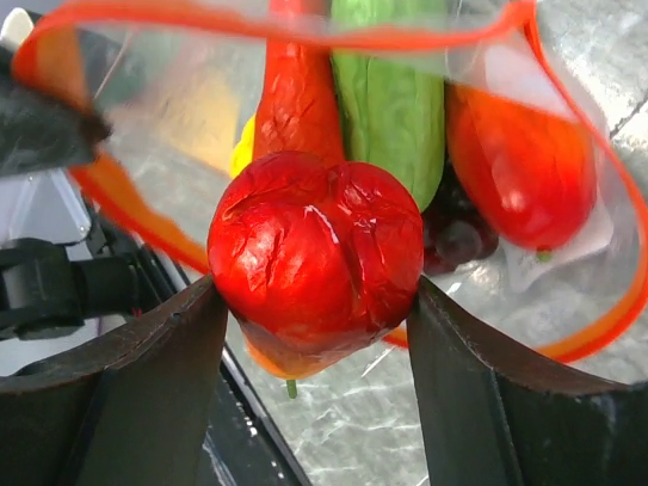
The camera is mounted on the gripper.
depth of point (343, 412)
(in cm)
36.8 centimetres

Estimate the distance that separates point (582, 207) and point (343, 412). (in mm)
256 millimetres

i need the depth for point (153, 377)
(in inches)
2.7 inches

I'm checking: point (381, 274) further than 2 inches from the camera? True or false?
True

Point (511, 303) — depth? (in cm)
28.5 centimetres

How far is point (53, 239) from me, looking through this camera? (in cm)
65.7 centimetres

